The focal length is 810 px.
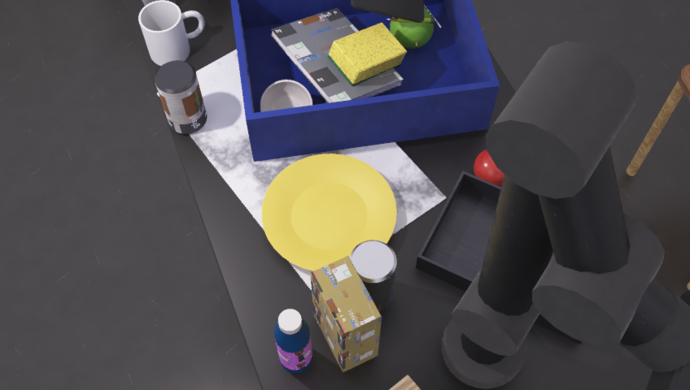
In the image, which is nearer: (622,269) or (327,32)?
(622,269)

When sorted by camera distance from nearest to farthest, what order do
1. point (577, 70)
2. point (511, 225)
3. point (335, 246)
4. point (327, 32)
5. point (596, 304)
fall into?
1. point (577, 70)
2. point (596, 304)
3. point (511, 225)
4. point (335, 246)
5. point (327, 32)

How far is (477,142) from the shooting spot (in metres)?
1.36

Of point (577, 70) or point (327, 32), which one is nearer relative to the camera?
point (577, 70)

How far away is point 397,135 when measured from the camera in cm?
133.8

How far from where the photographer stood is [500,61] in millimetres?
2570

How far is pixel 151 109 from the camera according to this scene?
8.137 feet

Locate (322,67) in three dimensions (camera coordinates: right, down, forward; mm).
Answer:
(-37, -212, 1343)

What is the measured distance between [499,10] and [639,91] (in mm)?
526

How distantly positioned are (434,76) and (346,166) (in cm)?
24.9

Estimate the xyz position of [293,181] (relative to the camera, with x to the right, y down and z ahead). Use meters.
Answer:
(-0.084, -0.022, 1.304)

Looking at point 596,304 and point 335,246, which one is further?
point 335,246

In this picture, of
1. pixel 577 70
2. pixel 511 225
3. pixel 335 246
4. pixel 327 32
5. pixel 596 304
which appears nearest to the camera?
pixel 577 70

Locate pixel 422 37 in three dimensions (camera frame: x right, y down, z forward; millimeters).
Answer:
(135, -274, 1405)

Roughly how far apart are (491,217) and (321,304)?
1.152 feet

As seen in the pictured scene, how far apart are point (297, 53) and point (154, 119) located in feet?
3.99

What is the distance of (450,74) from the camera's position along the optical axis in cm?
142.3

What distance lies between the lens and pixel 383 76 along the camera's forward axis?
1350mm

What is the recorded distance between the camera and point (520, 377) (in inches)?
45.57

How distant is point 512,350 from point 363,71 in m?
0.53

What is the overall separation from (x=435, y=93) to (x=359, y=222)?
234 mm

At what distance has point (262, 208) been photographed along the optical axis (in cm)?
127.1

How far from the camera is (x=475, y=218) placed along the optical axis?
1282 mm
